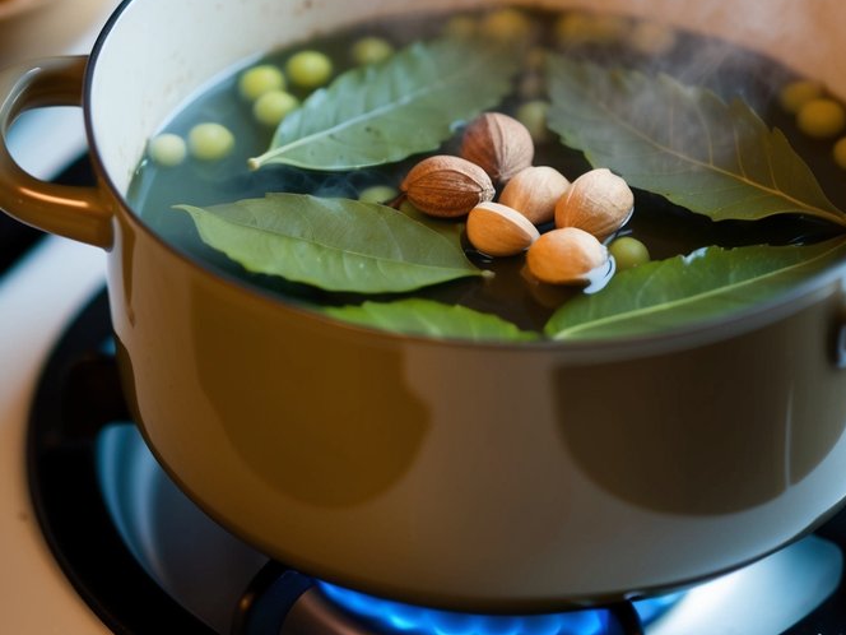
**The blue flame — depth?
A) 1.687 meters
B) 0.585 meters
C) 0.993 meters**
B

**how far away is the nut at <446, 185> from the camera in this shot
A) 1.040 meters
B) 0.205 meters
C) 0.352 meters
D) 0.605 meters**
D

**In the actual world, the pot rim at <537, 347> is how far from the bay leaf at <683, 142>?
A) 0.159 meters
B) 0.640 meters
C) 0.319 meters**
A

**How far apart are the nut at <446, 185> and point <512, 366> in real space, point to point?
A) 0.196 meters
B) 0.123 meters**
B

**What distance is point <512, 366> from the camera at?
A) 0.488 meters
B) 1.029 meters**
A

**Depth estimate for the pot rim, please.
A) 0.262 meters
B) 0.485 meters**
B

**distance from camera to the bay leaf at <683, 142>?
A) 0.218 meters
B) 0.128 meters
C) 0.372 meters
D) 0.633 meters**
D

